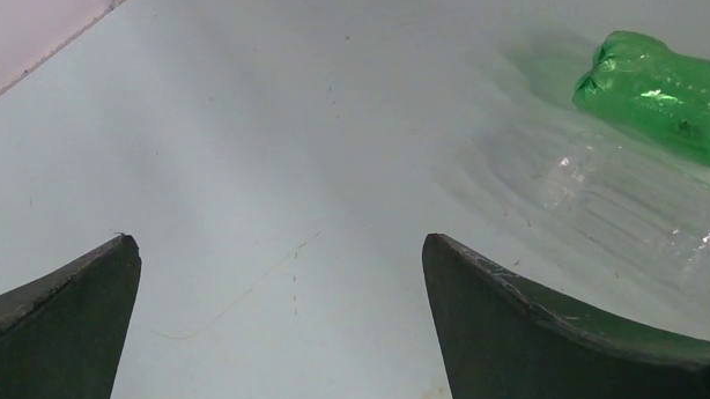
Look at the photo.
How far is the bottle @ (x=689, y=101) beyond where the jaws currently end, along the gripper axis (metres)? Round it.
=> 0.15 metres.
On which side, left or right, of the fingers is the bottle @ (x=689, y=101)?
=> Right.
